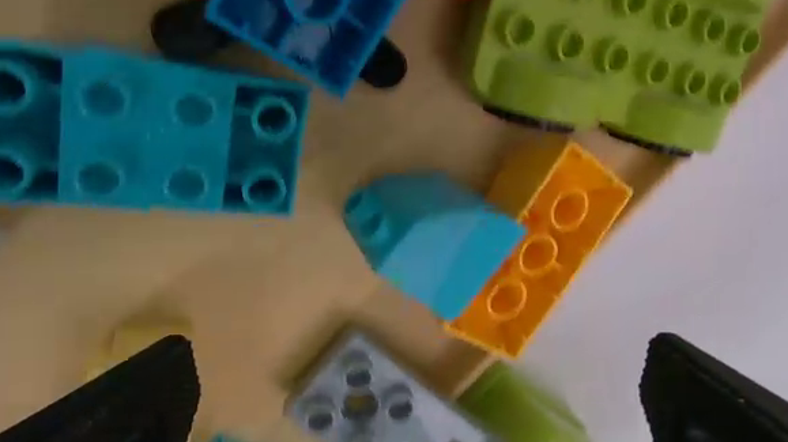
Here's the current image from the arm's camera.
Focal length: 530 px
In 'from the camera, the orange brick at 561,233 is on the ___ of the light-blue sloped block at 438,238', which option is incorrect, right or left?
Left
Which direction, as seen by the camera, would carry the orange brick at 561,233 away from the light-blue sloped block at 438,238 rather than toward it: right or left?
Right
